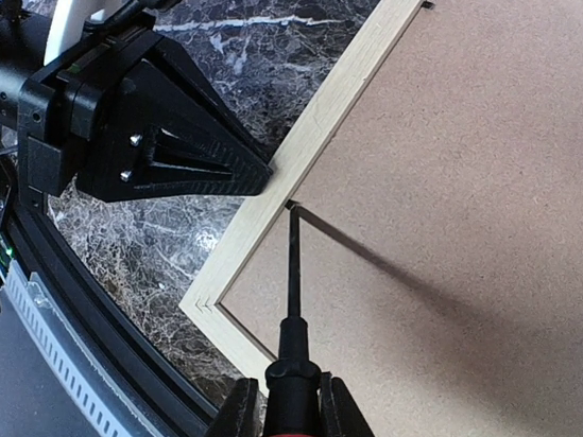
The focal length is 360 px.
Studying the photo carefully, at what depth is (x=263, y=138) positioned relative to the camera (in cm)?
20.5

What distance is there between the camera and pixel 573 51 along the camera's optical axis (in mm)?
119

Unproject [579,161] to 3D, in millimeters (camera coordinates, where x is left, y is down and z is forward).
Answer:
(-122, -23, 120)

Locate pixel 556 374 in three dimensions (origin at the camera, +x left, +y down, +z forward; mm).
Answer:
(-113, 67, 117)

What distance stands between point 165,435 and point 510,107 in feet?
0.958

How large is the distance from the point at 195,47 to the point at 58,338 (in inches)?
11.02

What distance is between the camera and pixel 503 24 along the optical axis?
0.134 m

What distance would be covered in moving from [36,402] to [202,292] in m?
0.303

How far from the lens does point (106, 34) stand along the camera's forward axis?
0.125 meters

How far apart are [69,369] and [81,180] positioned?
0.228 m

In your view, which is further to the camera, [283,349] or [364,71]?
[364,71]

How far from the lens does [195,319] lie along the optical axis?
19.1 centimetres

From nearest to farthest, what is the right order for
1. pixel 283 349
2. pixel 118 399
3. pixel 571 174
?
pixel 283 349 < pixel 571 174 < pixel 118 399

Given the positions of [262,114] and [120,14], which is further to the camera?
[262,114]

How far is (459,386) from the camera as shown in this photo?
0.445 ft

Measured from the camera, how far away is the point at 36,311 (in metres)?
0.294

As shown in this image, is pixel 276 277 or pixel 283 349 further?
pixel 276 277

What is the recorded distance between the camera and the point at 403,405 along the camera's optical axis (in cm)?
14.6

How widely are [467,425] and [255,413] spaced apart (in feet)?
0.379

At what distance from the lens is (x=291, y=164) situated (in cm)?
17.5

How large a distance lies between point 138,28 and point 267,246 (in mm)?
125

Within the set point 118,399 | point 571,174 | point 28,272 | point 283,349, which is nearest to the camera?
point 283,349

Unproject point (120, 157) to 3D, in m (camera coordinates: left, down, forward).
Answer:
(0.071, -0.025, 0.138)
